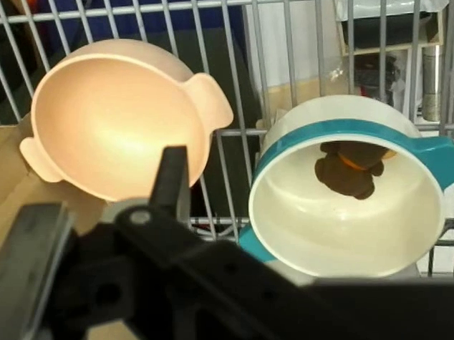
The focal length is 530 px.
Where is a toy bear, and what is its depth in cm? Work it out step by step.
Position in the image: (346, 170)
Edge pixels: (321, 157), (379, 176)
Apparent span = sqrt((379 - 321)^2 + (176 - 157)^2) = 61 px
Physical span: about 4.2 cm
Distance = focal length * physical span / apparent span = 530 * 4.2 / 61 = 36.5 cm
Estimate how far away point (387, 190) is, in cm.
37.2
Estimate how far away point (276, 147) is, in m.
0.333
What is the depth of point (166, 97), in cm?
35.2
